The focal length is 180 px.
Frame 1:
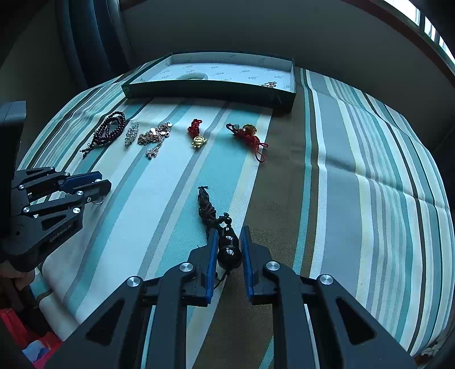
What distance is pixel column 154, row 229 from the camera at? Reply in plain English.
14.5 centimetres, roughly.
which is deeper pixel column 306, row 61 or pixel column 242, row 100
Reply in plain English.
The more distant is pixel column 306, row 61.
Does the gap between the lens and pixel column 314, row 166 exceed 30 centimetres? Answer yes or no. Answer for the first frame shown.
no
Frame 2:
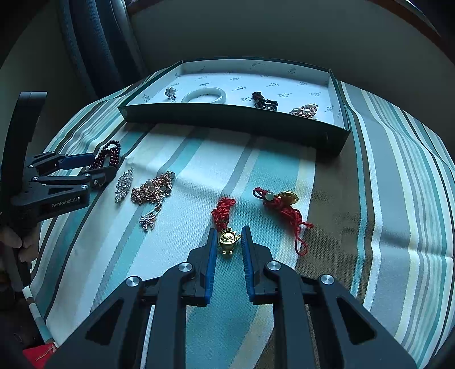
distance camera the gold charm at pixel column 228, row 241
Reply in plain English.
Estimated at 11.9 centimetres.
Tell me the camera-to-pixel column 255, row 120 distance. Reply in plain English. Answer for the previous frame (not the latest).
21.9 centimetres from the camera.
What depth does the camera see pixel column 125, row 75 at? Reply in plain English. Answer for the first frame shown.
Somewhere near 44.0 centimetres.
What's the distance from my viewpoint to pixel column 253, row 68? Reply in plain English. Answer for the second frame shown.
28.3 centimetres.
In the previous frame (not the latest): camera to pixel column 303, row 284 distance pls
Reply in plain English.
Pixel column 303, row 284 sits about 6.9 centimetres away.
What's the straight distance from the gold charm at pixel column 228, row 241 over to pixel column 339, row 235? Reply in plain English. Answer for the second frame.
Close to 8.8 centimetres.
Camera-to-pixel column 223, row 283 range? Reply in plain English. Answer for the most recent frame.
It's about 10.9 centimetres away.
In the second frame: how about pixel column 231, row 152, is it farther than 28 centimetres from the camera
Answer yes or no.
no
